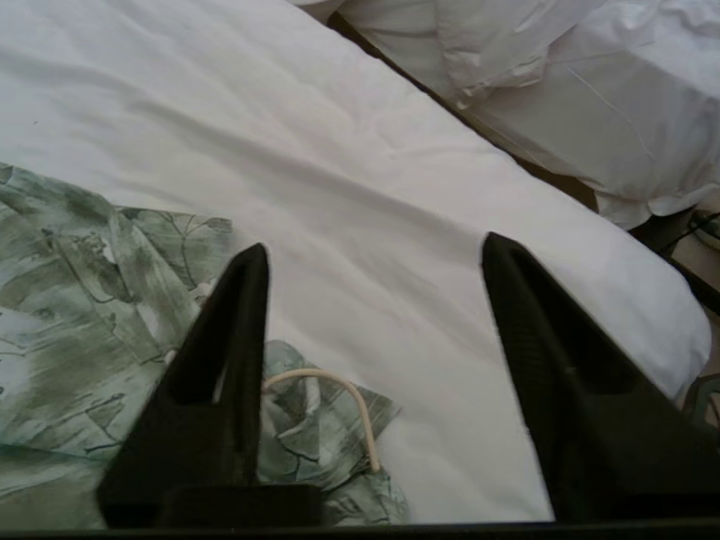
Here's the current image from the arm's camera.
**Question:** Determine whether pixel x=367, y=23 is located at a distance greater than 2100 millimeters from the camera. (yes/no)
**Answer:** no

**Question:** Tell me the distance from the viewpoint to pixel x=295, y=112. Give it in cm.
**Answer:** around 40.6 centimeters

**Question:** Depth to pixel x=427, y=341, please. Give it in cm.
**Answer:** around 31.2 centimeters

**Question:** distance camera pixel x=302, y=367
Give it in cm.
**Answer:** around 28.3 centimeters

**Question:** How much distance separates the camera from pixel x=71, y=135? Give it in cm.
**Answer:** around 34.9 centimeters

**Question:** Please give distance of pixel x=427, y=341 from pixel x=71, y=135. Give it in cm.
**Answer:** around 29.8 centimeters

